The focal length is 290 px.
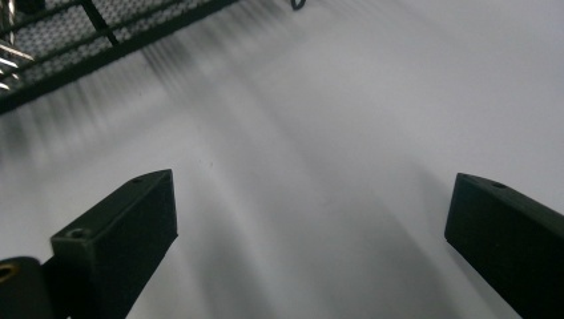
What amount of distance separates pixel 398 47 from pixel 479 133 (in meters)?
0.060

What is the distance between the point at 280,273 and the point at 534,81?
0.149m

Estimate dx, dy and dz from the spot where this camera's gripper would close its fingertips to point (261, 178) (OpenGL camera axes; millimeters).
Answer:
(-17, -2, -11)

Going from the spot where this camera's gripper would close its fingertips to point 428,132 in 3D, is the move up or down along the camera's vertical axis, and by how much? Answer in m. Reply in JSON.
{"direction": "up", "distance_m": 0.019}

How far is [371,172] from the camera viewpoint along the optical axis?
0.400 feet

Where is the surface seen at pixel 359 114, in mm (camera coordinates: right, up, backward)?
(37, 21, -135)

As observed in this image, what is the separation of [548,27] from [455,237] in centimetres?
14.8

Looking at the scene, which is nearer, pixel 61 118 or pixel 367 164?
pixel 367 164

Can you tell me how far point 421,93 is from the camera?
0.139 metres

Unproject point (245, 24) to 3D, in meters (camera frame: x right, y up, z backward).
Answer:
(-0.021, 0.078, -0.167)

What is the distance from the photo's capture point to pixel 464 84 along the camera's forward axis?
0.458 ft

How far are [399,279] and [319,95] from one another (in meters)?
0.087

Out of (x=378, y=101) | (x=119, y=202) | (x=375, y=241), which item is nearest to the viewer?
(x=119, y=202)

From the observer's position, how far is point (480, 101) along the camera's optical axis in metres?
0.135

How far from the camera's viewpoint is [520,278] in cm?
6.4

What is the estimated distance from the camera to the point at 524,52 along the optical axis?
14.7cm

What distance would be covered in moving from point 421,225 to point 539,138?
0.226 feet

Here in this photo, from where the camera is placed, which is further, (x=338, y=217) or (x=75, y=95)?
(x=75, y=95)

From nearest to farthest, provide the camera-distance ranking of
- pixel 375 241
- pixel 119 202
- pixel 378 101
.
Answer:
pixel 119 202 → pixel 375 241 → pixel 378 101

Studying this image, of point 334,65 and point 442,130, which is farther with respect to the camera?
point 334,65

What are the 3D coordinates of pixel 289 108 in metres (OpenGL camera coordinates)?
(0.004, 0.024, -0.139)

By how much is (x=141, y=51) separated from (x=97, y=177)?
3.03 inches

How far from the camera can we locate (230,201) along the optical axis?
120mm

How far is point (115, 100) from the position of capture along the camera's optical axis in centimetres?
14.7

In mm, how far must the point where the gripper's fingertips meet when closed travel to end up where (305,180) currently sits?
10

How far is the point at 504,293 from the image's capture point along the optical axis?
0.068 metres

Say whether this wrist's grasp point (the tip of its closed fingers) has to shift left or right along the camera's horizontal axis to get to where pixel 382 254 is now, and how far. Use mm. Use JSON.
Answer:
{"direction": "right", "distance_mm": 29}
